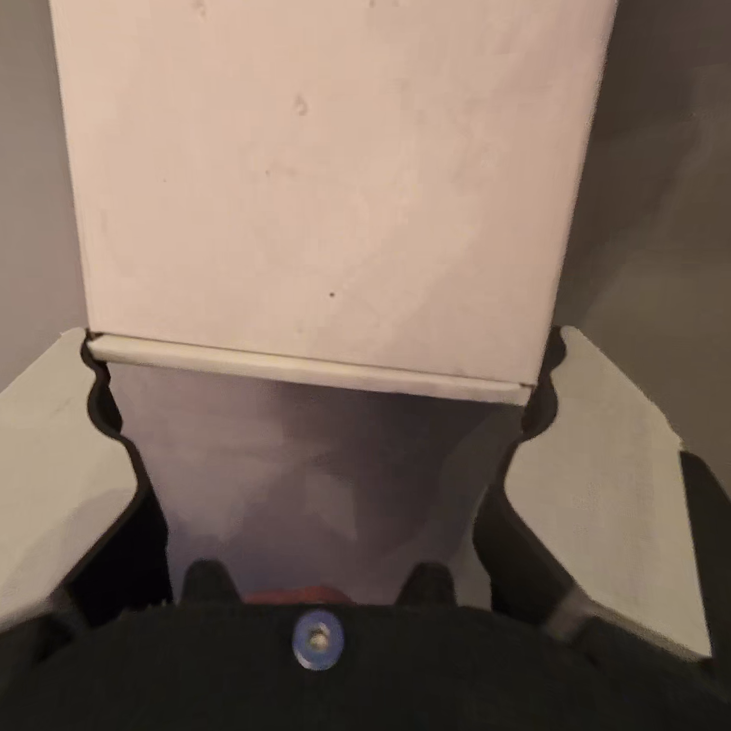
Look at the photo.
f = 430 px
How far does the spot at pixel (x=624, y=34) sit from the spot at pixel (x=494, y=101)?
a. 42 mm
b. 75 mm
b.

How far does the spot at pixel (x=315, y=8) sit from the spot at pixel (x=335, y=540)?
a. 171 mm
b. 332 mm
a.

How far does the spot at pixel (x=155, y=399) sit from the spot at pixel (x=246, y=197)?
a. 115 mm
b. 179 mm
a.

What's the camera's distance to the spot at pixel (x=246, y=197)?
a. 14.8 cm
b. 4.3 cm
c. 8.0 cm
c.

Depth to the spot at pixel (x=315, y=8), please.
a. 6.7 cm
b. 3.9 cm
a.

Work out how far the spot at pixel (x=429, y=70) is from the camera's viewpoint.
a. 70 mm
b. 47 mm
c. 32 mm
a.

